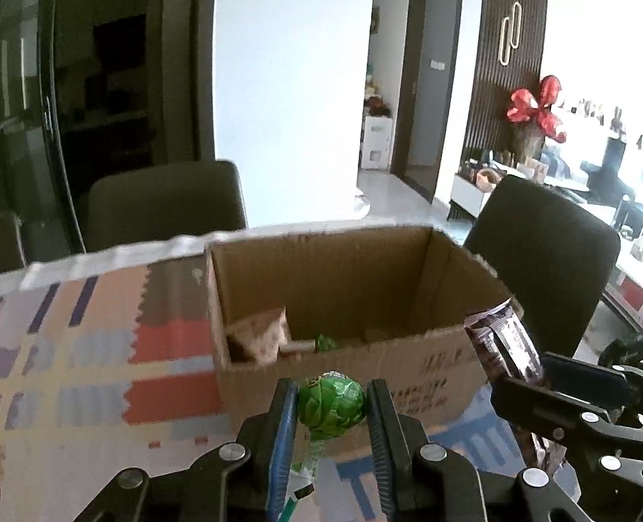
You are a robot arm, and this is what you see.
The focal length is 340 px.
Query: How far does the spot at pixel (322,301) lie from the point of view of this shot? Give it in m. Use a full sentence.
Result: The distance from the camera to the spot at pixel (322,301) is 0.4 meters.
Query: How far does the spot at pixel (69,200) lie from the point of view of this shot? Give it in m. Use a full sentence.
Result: The distance from the camera to the spot at pixel (69,200) is 1.2 meters.
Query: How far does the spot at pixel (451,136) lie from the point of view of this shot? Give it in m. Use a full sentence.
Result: The distance from the camera to the spot at pixel (451,136) is 2.4 meters.
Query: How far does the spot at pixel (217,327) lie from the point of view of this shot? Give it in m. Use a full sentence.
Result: The distance from the camera to the spot at pixel (217,327) is 0.2 meters.
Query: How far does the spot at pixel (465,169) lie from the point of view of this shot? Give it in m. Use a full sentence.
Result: The distance from the camera to the spot at pixel (465,169) is 2.3 meters.
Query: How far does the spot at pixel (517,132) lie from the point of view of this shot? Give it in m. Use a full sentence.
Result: The distance from the camera to the spot at pixel (517,132) is 2.2 meters.
